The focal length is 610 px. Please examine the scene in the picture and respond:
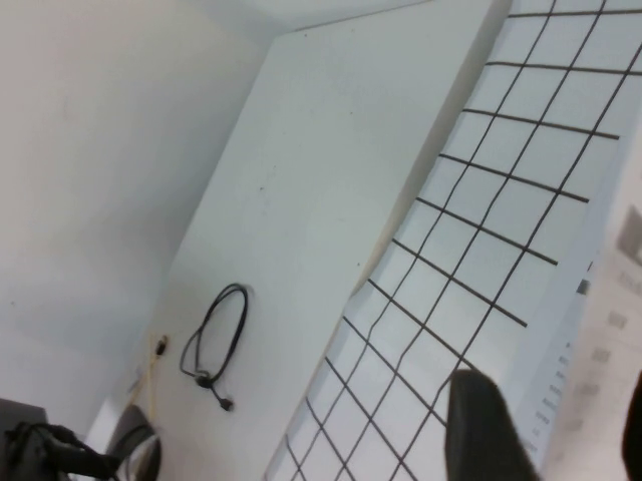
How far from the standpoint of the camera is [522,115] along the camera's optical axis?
442mm

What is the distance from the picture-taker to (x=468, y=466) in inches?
3.28

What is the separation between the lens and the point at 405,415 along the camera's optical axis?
1.395 ft

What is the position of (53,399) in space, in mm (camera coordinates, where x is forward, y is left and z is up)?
(1456, 630, -346)

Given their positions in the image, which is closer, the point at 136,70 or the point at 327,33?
the point at 327,33

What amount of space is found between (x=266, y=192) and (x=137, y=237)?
0.64 m

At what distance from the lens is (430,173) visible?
20.30 inches

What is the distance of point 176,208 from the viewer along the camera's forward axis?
1378 millimetres

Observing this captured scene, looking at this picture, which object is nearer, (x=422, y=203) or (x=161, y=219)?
(x=422, y=203)

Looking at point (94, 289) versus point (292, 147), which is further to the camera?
point (94, 289)

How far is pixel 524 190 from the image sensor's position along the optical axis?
41.1cm

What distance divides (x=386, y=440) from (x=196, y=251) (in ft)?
2.10

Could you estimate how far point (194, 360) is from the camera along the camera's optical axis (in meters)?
0.82

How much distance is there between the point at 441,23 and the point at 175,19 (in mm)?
793

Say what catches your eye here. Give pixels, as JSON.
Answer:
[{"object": "loose black cable", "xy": [216, 341]}]

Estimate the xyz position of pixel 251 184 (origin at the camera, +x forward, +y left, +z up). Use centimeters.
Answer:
(89.7, 10.0, 10.2)

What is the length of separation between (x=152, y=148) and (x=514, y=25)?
971 millimetres

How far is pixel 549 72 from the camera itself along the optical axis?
0.43 metres
